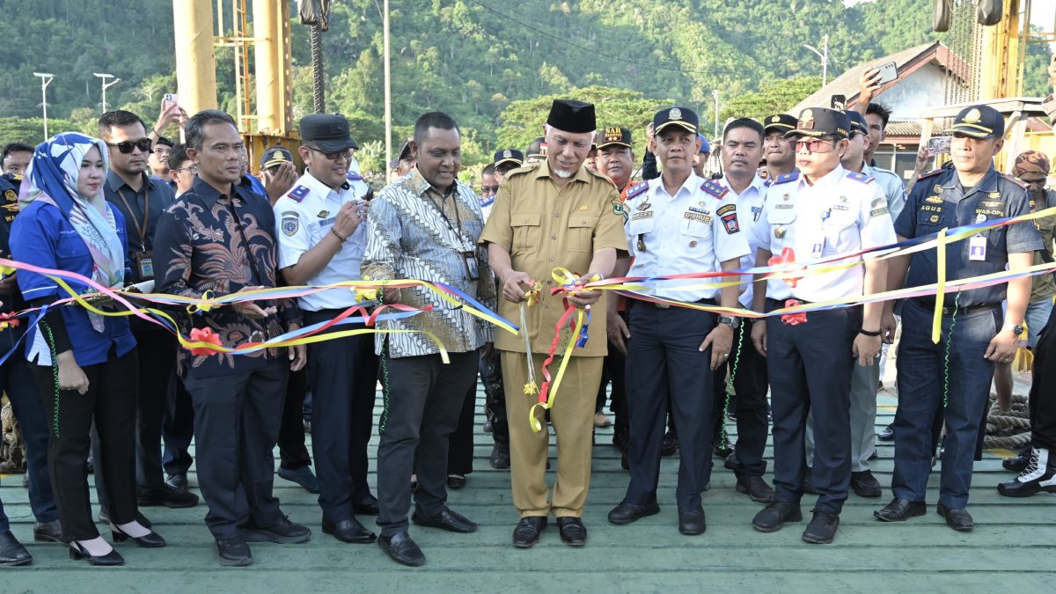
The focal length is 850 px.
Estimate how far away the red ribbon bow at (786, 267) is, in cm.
376.6
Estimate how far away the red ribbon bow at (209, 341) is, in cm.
324.8
